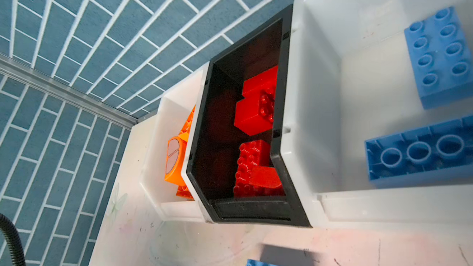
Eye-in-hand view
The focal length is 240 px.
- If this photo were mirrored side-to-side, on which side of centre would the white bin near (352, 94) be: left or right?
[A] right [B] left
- B
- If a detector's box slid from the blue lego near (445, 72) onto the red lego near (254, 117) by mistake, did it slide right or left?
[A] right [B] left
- B
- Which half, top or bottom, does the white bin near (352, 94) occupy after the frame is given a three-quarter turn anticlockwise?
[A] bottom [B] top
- A
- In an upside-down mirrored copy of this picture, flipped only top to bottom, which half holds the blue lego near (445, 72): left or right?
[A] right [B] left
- A
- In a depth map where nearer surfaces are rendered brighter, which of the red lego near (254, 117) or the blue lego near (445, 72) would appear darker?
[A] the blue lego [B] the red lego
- B
